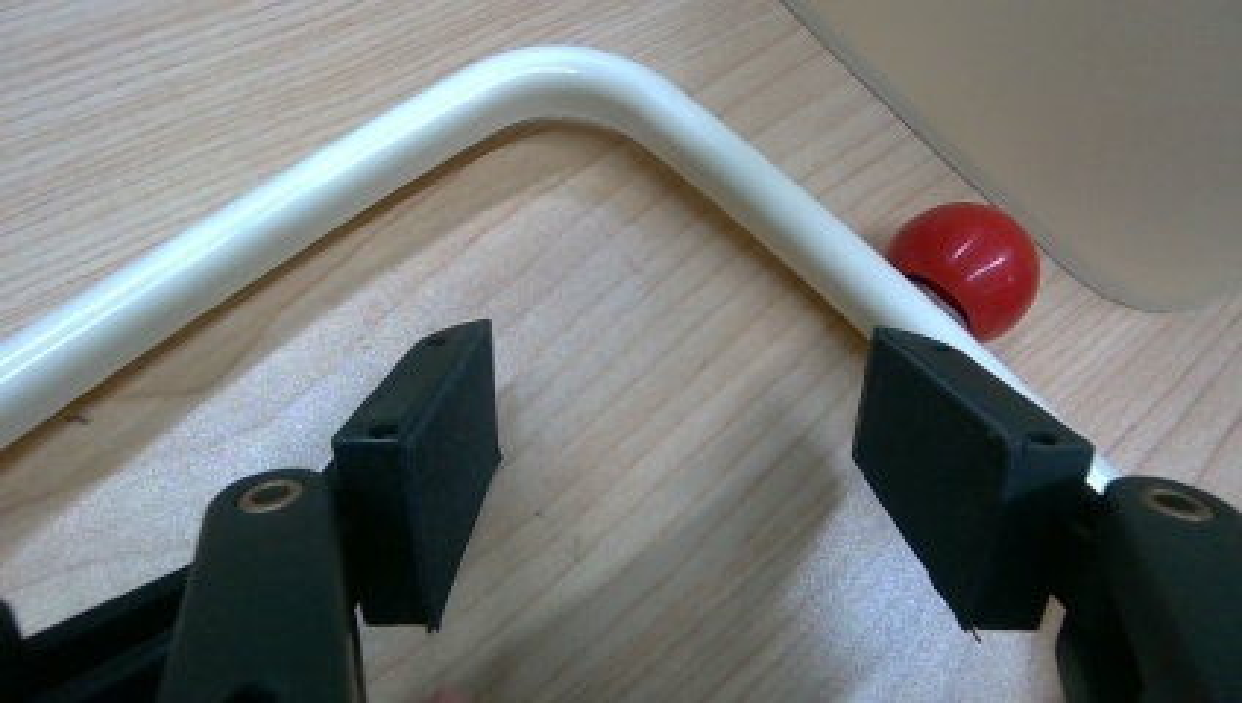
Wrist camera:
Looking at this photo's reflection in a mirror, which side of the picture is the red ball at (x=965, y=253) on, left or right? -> left
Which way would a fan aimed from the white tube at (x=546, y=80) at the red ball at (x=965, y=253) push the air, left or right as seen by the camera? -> right
